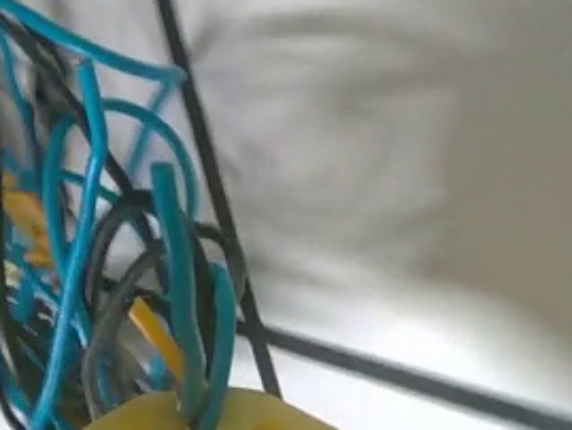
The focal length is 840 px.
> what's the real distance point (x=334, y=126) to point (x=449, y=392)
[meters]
About 0.037 m.
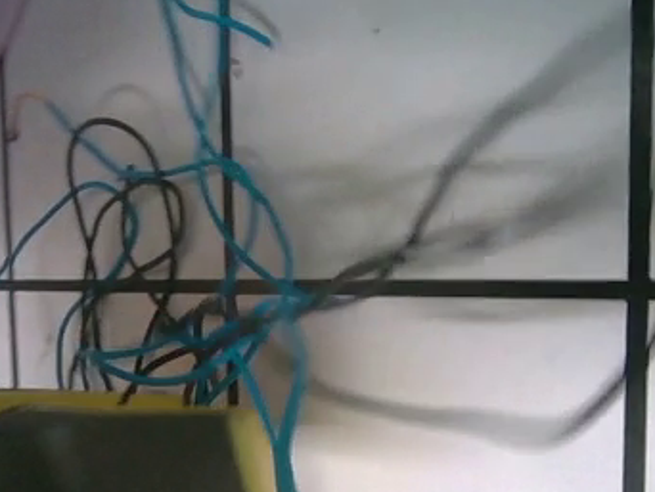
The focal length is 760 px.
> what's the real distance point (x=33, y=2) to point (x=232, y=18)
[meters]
About 0.086 m.
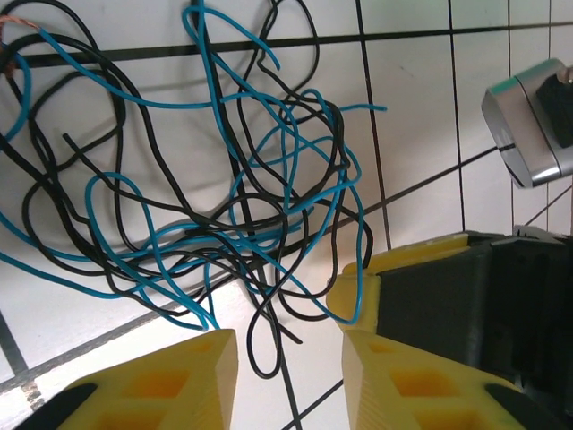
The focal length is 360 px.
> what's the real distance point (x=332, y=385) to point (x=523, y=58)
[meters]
About 0.345 m.
